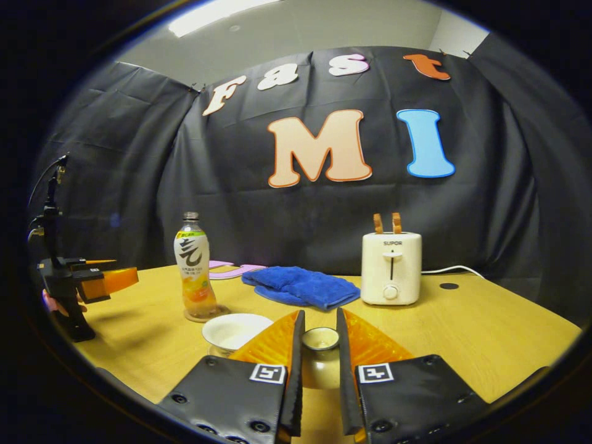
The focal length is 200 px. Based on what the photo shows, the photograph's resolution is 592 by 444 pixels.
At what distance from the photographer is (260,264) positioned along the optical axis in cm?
87.2

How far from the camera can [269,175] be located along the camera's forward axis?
0.81 m

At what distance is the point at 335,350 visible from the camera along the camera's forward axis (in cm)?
8.8

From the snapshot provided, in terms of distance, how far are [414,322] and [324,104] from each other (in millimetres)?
896

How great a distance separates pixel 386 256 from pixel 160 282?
702mm

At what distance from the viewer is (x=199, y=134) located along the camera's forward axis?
3.359 ft

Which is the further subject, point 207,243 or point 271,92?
point 271,92

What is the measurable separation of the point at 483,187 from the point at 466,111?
37.2 centimetres

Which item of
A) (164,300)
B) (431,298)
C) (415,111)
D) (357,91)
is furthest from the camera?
(357,91)

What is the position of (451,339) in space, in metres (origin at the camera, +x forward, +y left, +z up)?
(0.178, -0.229, -0.207)

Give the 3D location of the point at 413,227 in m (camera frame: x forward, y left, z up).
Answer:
(0.574, -0.392, -0.018)

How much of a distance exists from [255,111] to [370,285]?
0.99m

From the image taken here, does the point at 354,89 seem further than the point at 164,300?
Yes

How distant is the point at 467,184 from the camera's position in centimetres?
47.0

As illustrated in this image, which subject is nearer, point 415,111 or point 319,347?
point 319,347

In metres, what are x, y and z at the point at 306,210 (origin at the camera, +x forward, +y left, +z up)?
(0.751, -0.039, 0.050)

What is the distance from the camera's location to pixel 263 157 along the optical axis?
32.26 inches

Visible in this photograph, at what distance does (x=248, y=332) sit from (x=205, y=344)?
10.1cm

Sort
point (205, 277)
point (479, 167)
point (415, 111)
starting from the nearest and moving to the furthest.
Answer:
point (205, 277) < point (479, 167) < point (415, 111)

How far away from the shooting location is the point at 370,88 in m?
0.61

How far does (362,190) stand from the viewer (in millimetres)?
652

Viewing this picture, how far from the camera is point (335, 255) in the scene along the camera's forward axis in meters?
0.72

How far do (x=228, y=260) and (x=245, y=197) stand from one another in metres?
0.37
